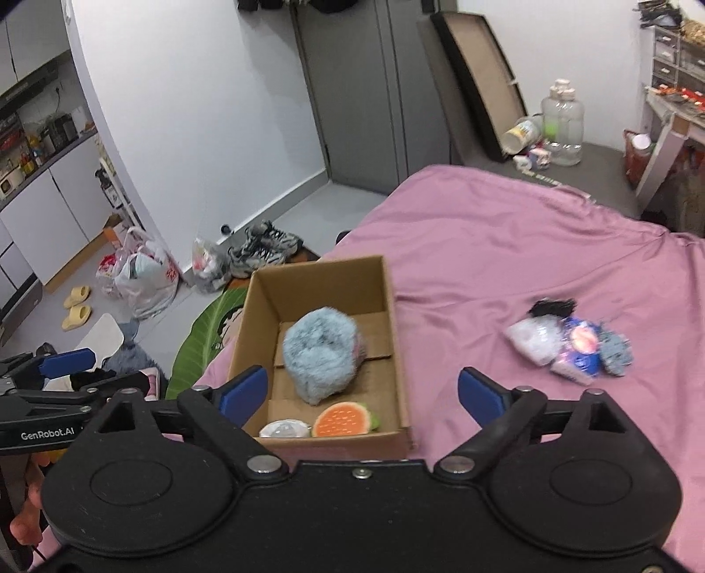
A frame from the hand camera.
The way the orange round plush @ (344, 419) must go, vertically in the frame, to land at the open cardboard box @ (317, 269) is up.
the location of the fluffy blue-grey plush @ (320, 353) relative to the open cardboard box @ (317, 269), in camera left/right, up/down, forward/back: 0.3 inches right, 3.5 inches down and 1.9 inches back
